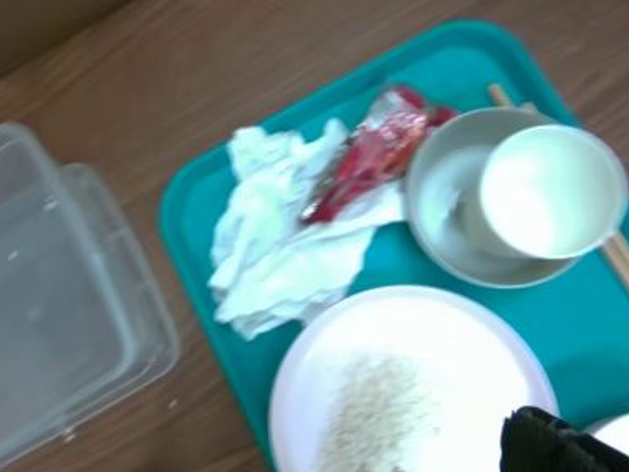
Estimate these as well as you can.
larger camera distance the spot at pixel (500, 335) or the spot at pixel (62, 131) = spot at pixel (62, 131)
depth to the spot at pixel (191, 50) (cm) = 44.9
camera-to-spot at pixel (573, 20) distance (cm) = 43.5
point-to-point distance the spot at pixel (500, 335)–the spot at pixel (552, 55) (cm) = 21.8
